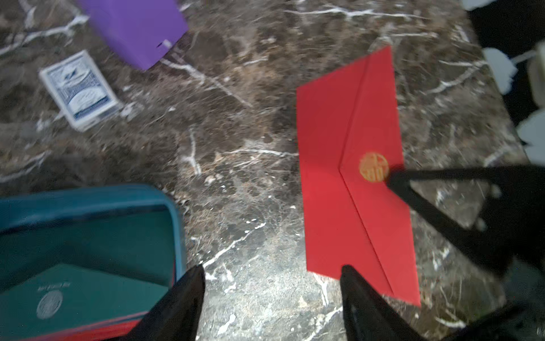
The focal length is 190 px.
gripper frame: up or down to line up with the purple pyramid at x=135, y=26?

Up.

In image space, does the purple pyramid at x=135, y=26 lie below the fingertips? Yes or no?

No.

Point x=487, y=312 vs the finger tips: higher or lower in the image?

Lower.

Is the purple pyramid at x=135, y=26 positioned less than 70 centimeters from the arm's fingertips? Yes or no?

Yes.

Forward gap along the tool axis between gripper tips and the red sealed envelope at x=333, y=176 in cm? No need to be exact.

Approx. 12 centimeters.

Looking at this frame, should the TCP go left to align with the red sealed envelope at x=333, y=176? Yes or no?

No.

